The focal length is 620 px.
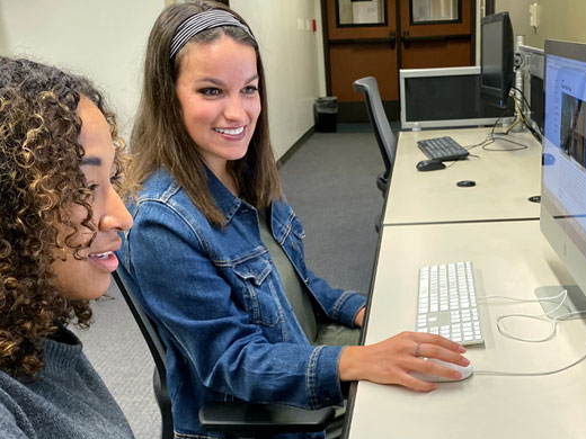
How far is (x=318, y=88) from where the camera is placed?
7524mm

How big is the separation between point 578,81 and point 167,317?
80 centimetres

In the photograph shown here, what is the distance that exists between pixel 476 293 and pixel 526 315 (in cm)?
11

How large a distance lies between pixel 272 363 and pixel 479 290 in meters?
0.46

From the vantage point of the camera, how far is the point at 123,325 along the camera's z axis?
2750 mm

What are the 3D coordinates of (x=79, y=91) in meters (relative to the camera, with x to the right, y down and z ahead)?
(-0.23, -0.14, 0.72)

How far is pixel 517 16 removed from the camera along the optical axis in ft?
12.1

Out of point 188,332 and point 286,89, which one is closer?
point 188,332

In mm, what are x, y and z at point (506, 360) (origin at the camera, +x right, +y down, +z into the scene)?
(344, 229, 968)

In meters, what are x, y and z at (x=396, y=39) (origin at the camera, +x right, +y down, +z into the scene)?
(1.24, -2.17, 7.36)

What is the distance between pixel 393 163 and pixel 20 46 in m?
2.05

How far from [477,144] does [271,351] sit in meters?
1.96

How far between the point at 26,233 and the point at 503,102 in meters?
2.38

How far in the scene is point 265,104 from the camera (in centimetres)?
141

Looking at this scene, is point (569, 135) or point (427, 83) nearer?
point (569, 135)

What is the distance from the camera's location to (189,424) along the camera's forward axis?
1.17 m

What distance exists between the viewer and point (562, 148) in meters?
1.12

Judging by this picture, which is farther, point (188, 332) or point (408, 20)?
point (408, 20)

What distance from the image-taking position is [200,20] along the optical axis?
3.92 feet

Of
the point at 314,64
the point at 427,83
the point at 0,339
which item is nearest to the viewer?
the point at 0,339

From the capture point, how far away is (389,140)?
270 cm

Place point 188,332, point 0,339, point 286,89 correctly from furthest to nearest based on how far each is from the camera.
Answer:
point 286,89 > point 188,332 > point 0,339

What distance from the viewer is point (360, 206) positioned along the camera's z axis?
4256 mm
